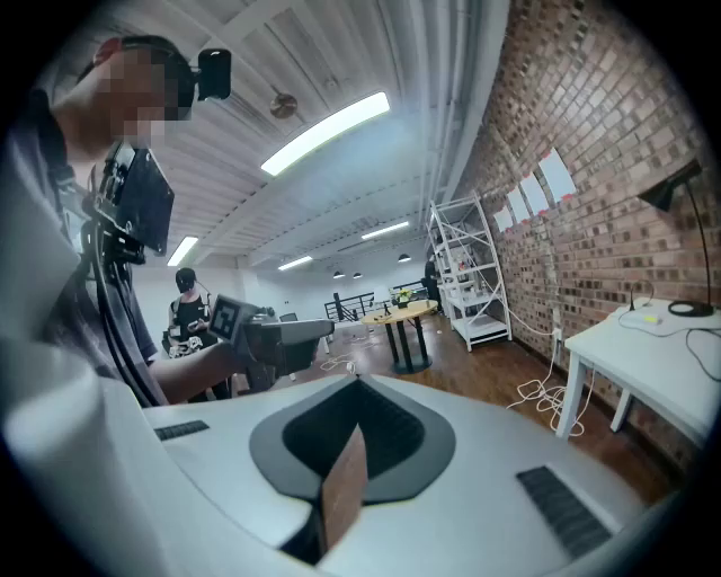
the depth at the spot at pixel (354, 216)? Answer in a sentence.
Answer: The distance between the lens and the spot at pixel (354, 216) is 3.34 metres.
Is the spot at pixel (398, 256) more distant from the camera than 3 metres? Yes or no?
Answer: Yes
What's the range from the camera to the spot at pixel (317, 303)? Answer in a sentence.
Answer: From where the picture was taken, the spot at pixel (317, 303) is about 4.89 metres away.
